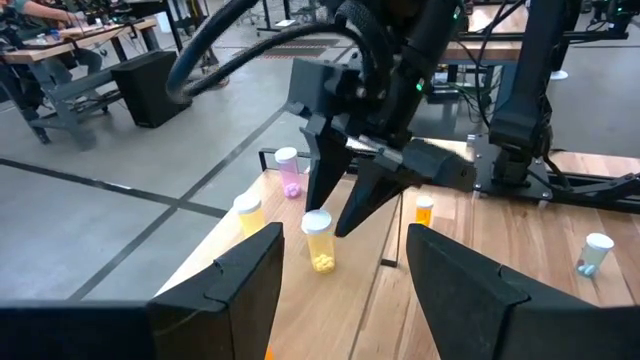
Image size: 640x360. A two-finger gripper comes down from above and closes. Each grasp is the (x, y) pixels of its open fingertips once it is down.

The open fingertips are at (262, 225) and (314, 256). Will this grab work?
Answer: No

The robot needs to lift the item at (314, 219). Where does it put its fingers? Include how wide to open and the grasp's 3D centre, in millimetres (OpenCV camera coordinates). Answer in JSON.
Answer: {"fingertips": [[293, 247], [345, 239]], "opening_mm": 49, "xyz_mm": [-2, 57, 300]}

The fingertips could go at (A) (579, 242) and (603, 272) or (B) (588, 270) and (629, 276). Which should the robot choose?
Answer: A

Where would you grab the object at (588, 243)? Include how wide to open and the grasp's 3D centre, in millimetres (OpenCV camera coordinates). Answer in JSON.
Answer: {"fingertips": [[571, 257], [612, 256]], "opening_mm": 49, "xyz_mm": [356, 98, 423]}

